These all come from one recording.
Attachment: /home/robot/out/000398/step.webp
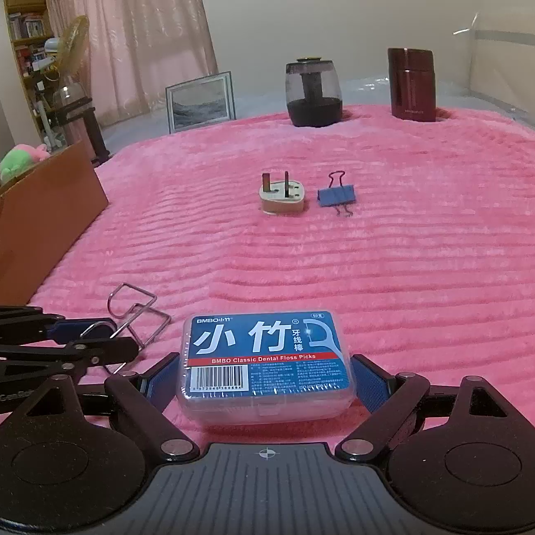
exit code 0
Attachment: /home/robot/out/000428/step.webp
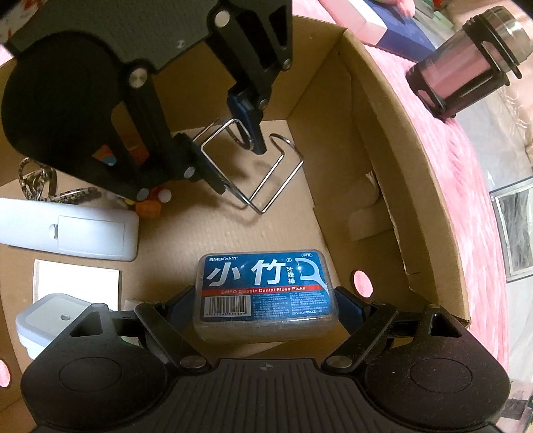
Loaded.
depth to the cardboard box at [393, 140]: 11 cm
